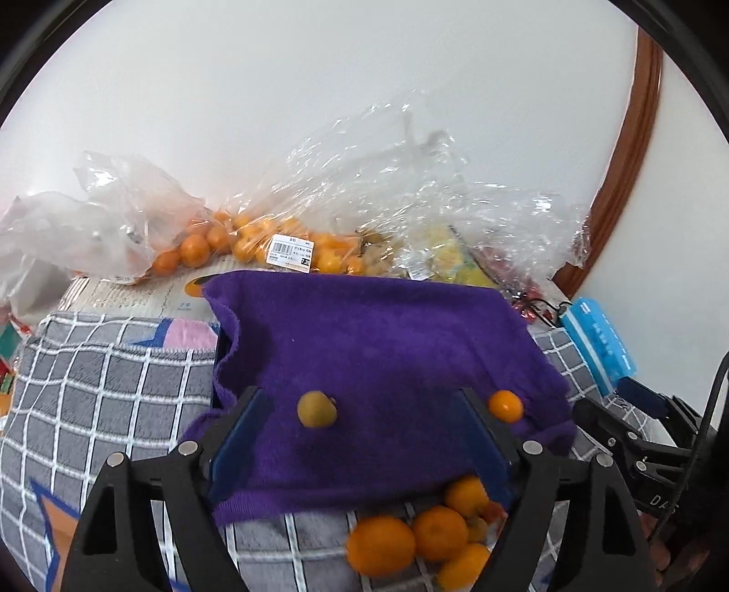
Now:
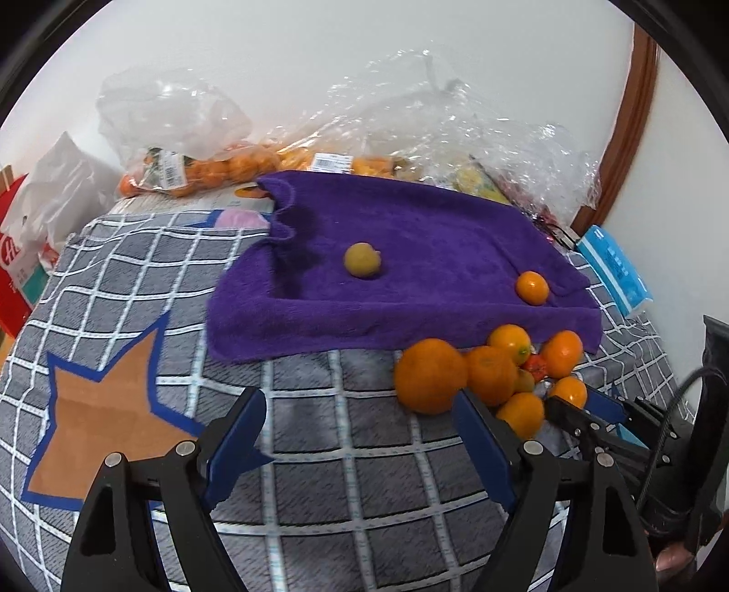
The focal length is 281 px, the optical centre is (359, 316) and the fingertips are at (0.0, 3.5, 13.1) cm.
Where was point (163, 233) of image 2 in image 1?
[112, 353]
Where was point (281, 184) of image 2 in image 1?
[228, 313]
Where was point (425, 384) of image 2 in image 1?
[374, 560]
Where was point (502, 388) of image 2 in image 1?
[449, 551]
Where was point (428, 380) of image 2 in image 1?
[377, 557]
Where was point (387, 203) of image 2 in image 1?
[352, 304]
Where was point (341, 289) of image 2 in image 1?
[294, 446]
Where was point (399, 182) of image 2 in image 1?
[366, 279]
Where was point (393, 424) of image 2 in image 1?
[345, 580]
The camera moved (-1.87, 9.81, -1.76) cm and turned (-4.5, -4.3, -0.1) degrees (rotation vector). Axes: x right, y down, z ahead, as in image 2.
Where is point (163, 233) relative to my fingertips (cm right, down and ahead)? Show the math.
Match in image 1: (112, 353)
Lens distortion: too large to triangulate
Depth by eye ≈ 21.3 cm
Right of the camera ≈ -18.8 cm
Down from the camera ≈ -8.0 cm
Offset = (right, down, depth) - fingertips = (-18.8, -8.0, 21.3) - (0.0, 3.5, 13.1) = (-18.8, -11.5, 8.2) cm
Would the fingertips close on that exact spot? no
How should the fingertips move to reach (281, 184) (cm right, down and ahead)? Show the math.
Match in image 1: (228, 313)
Lens distortion: too large to triangulate
Depth by eye ≈ 22.5 cm
Right of the camera ≈ -7.0 cm
Down from the camera ≈ -11.8 cm
Offset = (right, down, depth) - fingertips = (-7.0, -11.8, 22.5) - (0.0, 3.5, 13.1) = (-7.0, -15.3, 9.4) cm
Would the fingertips close on that exact spot? no
